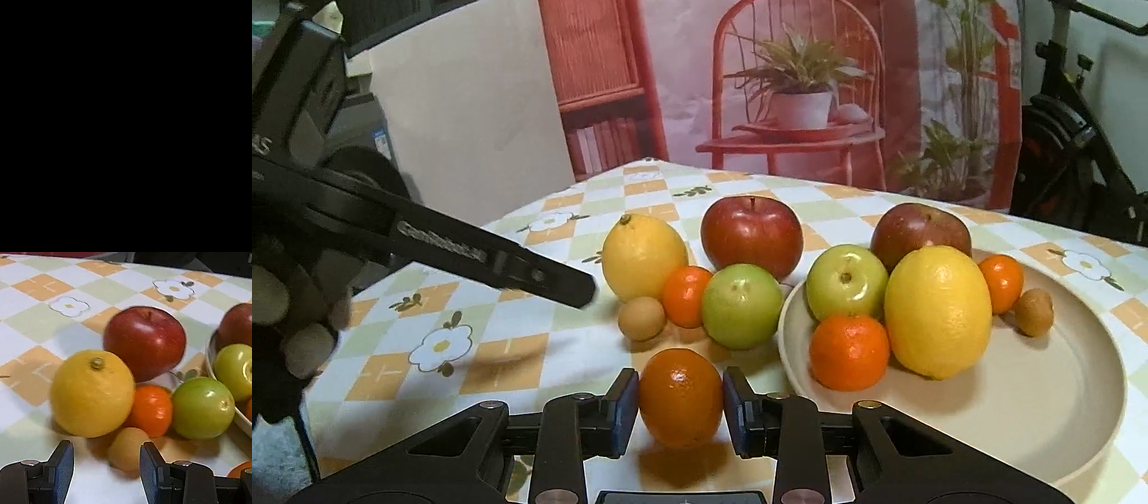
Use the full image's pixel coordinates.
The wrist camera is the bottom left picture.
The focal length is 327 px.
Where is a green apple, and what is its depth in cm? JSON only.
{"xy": [203, 409], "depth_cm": 20.8}
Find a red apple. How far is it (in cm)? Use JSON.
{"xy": [145, 343], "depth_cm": 23.6}
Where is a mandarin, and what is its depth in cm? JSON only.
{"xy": [153, 411], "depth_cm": 21.3}
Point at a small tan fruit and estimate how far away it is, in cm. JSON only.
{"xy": [127, 448], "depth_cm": 19.7}
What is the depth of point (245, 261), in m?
1.17
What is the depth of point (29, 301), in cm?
34.9
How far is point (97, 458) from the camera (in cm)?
21.4
